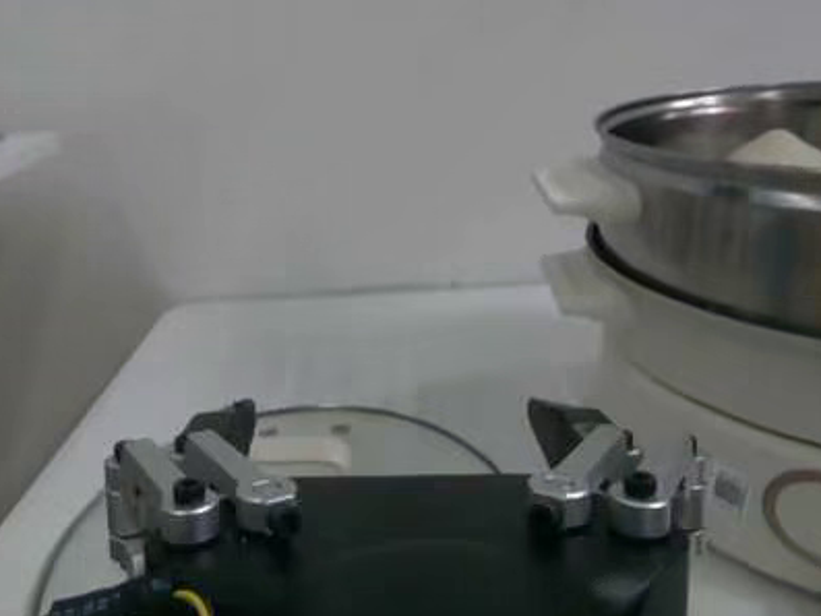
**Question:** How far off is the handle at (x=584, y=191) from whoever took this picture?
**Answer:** approximately 0.368 metres

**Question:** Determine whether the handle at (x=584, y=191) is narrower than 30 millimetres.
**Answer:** no

